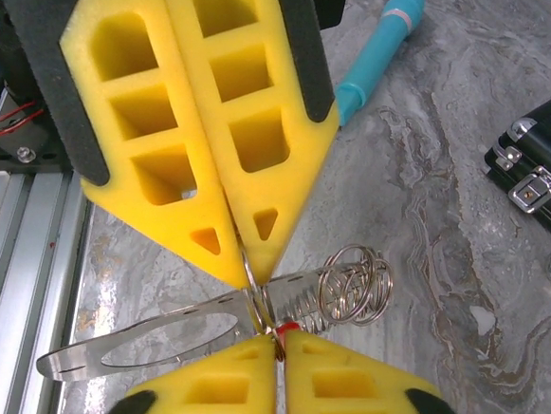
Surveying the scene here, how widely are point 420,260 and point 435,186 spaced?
81 millimetres

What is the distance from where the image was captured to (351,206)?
0.318m

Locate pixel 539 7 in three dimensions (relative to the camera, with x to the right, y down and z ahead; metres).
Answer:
(0.384, -0.290, 0.535)

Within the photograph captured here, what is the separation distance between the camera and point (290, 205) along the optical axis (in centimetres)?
7.3

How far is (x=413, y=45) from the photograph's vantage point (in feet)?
1.494

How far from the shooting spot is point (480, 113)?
1.304 feet

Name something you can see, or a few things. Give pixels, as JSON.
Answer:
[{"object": "keys", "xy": [260, 311]}]

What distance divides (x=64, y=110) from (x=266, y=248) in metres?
0.045

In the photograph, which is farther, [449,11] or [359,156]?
[449,11]

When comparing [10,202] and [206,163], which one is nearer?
[206,163]

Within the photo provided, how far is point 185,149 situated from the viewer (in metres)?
0.070

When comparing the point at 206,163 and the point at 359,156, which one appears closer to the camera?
the point at 206,163

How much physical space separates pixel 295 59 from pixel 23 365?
0.265 metres

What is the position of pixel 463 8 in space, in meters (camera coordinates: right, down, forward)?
(0.263, -0.278, 0.514)

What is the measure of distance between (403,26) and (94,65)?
431 millimetres

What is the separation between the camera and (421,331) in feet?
0.867

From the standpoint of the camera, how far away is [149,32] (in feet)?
0.214

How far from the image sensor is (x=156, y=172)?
0.248 ft
